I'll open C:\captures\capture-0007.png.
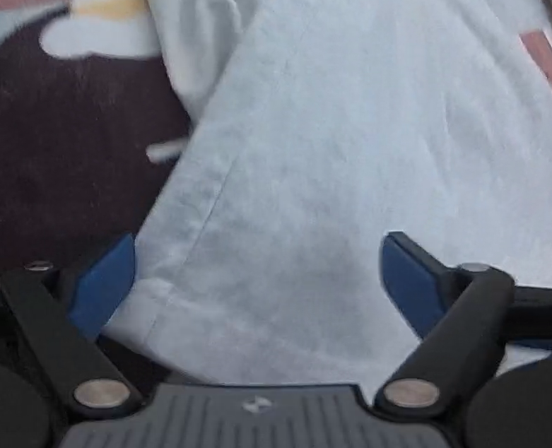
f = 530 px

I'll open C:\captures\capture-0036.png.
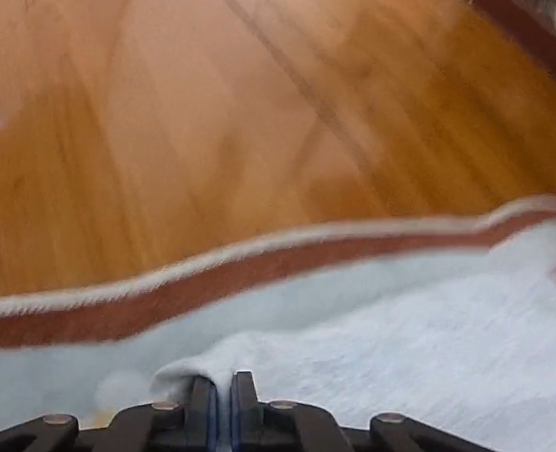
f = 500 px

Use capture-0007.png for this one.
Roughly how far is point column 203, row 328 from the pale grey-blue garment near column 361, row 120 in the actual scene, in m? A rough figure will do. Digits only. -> 0.11
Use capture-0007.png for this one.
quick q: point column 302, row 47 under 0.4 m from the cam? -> yes
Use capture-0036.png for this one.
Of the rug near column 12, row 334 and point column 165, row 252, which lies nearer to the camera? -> rug near column 12, row 334
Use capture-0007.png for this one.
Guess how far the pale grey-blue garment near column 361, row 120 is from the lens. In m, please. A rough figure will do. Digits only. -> 0.23
